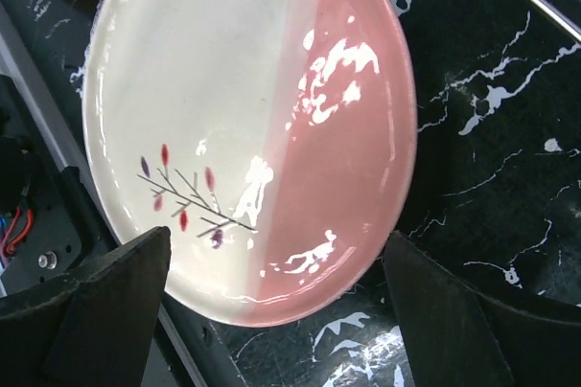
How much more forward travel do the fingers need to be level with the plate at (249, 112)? about 2.8 in
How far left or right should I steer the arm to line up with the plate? 0.5 in to the left
